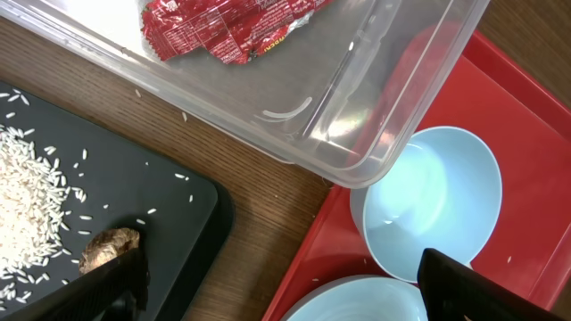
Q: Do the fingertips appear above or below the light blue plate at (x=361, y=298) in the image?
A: The fingertips appear above the light blue plate at (x=361, y=298) in the image.
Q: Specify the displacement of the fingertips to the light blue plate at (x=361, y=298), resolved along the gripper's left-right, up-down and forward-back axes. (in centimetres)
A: It needs 6.9 centimetres to the right, 15.2 centimetres down and 10.8 centimetres forward.
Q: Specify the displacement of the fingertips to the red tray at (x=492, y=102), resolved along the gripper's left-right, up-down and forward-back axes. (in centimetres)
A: It needs 19.2 centimetres to the right, 0.5 centimetres up and 19.3 centimetres forward.
